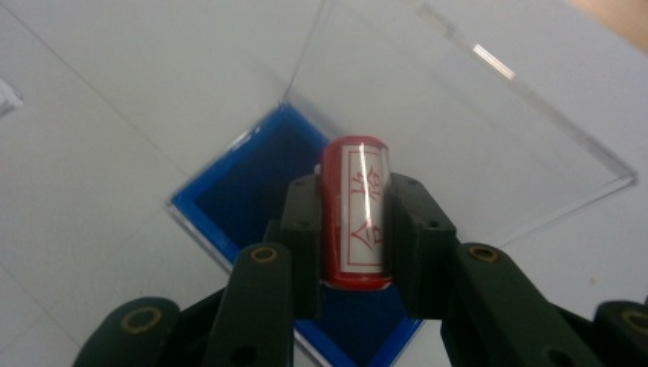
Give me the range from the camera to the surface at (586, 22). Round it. about 26 cm
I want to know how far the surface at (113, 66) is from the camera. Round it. about 20 cm
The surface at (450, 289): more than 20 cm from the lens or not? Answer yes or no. no
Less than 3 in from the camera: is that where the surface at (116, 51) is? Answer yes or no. no
